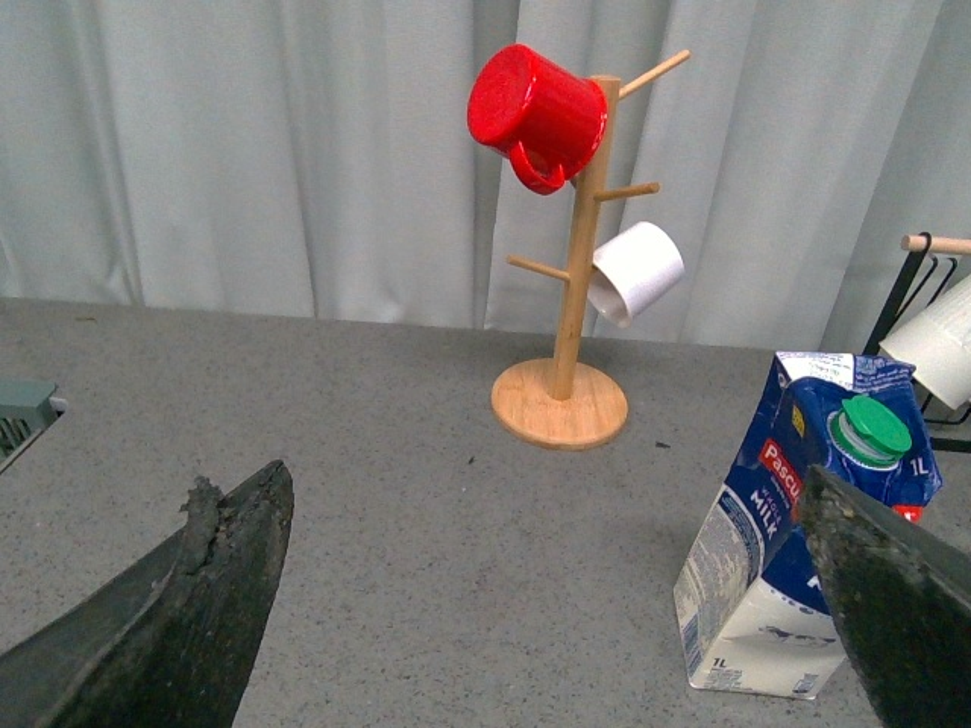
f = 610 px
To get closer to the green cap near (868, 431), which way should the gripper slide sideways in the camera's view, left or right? Right.
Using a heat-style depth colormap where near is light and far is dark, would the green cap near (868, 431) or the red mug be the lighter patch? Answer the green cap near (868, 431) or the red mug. The green cap.
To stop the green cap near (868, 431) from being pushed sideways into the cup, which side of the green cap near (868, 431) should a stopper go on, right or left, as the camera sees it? Left.
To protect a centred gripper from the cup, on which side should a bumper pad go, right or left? Right.
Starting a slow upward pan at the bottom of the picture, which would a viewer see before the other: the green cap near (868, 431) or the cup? The green cap.
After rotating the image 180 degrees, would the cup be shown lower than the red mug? No.
